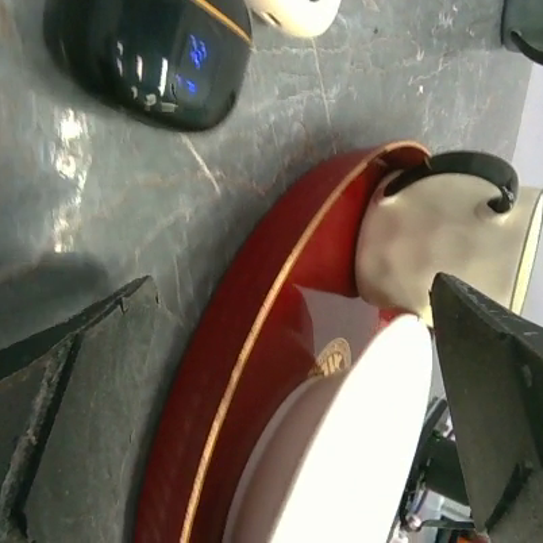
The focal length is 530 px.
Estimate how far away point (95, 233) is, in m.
0.140
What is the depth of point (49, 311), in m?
0.133
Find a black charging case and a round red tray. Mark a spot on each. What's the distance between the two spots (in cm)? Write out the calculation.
Black charging case: pixel (151, 30), depth ≈ 11.3 cm
Round red tray: pixel (254, 327), depth ≈ 17.0 cm
Offset across the image ≈ 7.7 cm
Depth offset = 17.0 - 11.3 = 5.7 cm
Distance = sqrt(offset across the image^2 + depth offset^2) = sqrt(7.7^2 + 5.7^2) = 9.6 cm
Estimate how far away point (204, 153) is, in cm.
17.2
